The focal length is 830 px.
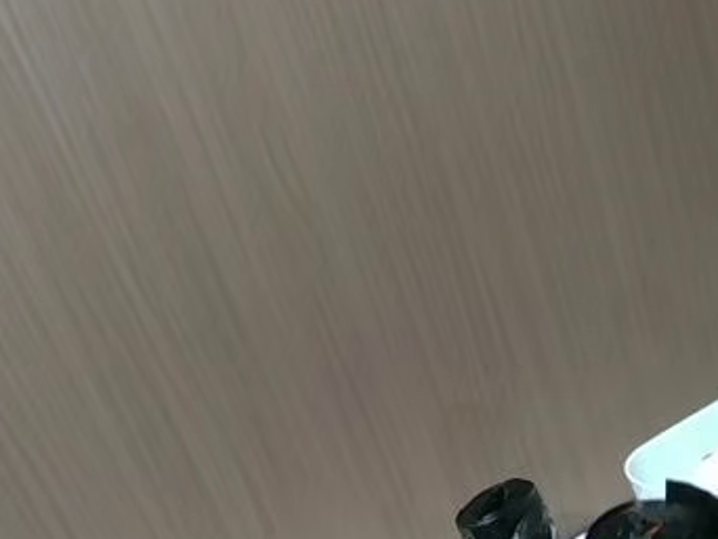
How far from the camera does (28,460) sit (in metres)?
0.492

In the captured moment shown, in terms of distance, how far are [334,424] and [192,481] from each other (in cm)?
9.7

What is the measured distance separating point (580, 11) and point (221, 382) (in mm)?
364

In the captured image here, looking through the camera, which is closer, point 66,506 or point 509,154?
point 66,506

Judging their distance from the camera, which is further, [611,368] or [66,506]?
[611,368]

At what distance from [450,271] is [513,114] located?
0.121 meters

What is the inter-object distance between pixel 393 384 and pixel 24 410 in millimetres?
228

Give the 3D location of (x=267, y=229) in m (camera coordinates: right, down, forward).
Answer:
(-0.056, -0.024, 0.533)

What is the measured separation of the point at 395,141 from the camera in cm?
55.7

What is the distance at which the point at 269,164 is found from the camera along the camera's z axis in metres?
0.531

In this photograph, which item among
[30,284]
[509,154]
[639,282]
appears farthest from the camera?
[639,282]

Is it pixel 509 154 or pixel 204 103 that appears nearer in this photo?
pixel 204 103

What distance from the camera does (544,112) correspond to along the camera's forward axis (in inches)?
23.33

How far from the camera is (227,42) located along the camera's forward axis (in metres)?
0.519

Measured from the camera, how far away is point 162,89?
0.508 m

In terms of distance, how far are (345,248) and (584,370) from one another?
0.703 feet

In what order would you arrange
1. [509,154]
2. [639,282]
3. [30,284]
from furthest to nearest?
[639,282], [509,154], [30,284]

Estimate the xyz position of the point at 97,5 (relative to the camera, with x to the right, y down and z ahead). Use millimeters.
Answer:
(-146, -149, 495)

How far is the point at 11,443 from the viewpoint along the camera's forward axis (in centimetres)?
48.9

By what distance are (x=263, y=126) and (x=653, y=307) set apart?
33.3cm

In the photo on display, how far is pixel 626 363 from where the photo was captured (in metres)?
0.632

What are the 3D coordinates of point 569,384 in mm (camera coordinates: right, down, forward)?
(161, 88, 615)

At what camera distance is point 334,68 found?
54.1cm
